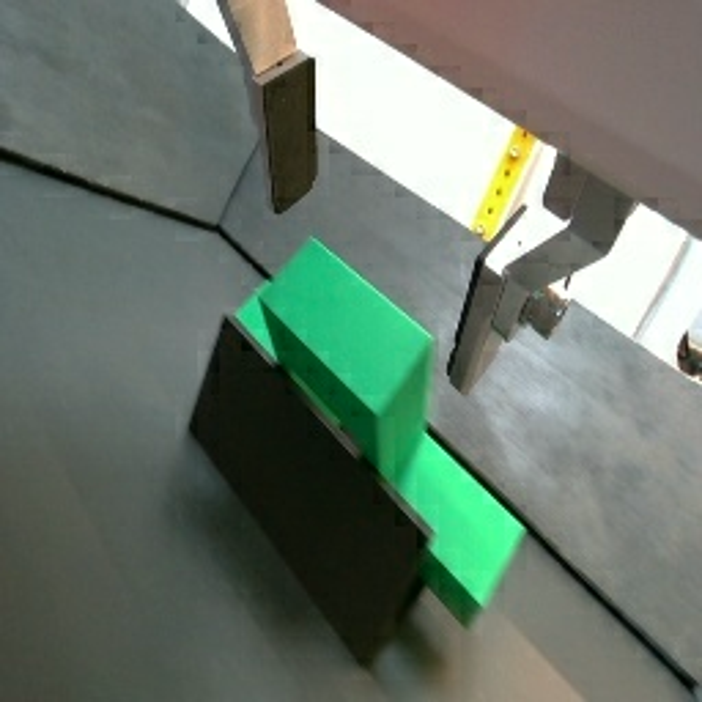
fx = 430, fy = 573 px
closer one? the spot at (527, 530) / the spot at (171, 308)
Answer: The spot at (171, 308), I think.
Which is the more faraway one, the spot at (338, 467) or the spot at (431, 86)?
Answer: That would be the spot at (431, 86).
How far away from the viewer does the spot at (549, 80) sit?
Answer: 6.4 cm or so.
